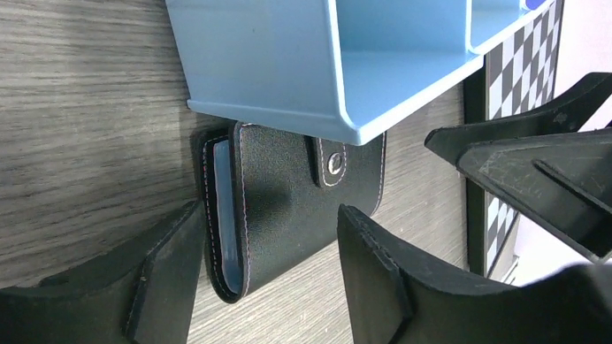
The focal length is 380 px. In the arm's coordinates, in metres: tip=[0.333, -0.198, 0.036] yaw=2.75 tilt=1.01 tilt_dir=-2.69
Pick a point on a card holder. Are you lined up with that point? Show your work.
Card holder: at (279, 176)
Where the gripper would land if lowered vertically: (263, 207)
Error right in the image ≈ 0.008 m
Error up in the image ≈ 0.011 m
Image right, in the arm's axes = (cos(yaw), sin(yaw)) = (cos(2.75), sin(2.75)) = (-0.924, 0.382)
Image up, in the arm's axes = (-sin(yaw), cos(yaw)) = (-0.382, -0.924)
Move = error right × image right + error up × image up = 0.008 × (-0.924, 0.382) + 0.011 × (-0.382, -0.924) = (-0.012, -0.007) m
Target = tip + move = (0.333, -0.198) + (-0.012, -0.007) = (0.321, -0.205) m
Distance to move = √((-0.012)² + (-0.007)²) = 0.014 m
Lined up (within 0.02 m)? 0.014 < 0.02, so yes
